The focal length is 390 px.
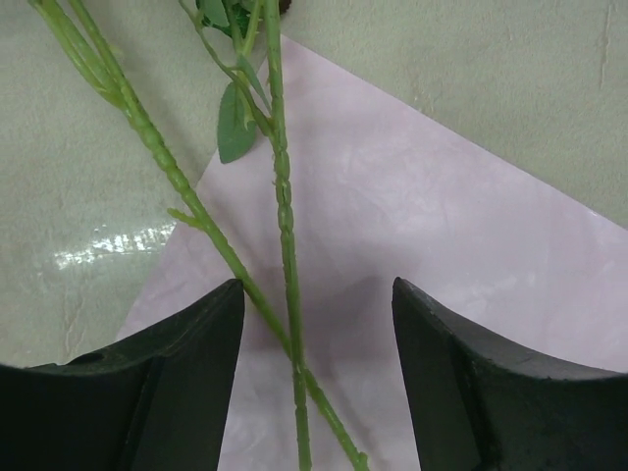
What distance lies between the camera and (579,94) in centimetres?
17.2

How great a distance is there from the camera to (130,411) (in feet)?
0.20

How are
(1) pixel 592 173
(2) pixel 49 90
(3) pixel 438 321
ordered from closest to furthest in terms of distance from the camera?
(3) pixel 438 321, (2) pixel 49 90, (1) pixel 592 173

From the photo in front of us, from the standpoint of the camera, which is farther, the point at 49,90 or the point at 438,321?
the point at 49,90

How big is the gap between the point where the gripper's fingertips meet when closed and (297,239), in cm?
2.5

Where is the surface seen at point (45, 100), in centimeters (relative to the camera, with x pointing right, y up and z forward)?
(-10.9, 5.6, 15.1)

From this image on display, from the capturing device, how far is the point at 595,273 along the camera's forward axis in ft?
0.58

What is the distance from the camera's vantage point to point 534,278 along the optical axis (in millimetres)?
175

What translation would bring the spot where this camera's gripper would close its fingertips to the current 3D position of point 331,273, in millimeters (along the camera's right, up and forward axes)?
(5, 4, 16)

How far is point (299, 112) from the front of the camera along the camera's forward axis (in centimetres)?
16.0

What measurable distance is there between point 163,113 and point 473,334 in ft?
0.46

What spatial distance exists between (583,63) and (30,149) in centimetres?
23.8

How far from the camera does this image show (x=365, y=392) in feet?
0.56

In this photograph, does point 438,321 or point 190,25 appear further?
point 190,25

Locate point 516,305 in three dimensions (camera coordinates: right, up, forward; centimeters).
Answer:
(8.9, -2.9, 17.5)

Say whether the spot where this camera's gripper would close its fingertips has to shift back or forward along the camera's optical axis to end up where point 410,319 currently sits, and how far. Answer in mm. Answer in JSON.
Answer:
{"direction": "back", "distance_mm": 29}

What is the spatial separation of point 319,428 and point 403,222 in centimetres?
9.7

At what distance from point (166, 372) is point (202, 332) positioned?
2.2cm

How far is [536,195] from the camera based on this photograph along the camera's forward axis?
173 millimetres

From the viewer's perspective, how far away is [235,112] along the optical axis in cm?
15.2

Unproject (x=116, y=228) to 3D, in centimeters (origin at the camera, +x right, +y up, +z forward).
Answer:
(-8.4, 0.6, 15.6)

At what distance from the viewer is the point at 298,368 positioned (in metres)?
0.16

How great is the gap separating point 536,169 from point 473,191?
3.2 cm

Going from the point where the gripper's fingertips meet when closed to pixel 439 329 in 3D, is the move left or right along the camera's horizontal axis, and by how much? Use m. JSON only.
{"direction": "right", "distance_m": 0.030}

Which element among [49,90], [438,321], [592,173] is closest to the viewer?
[438,321]

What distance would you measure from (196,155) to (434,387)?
123mm

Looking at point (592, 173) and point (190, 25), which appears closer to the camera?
point (190, 25)
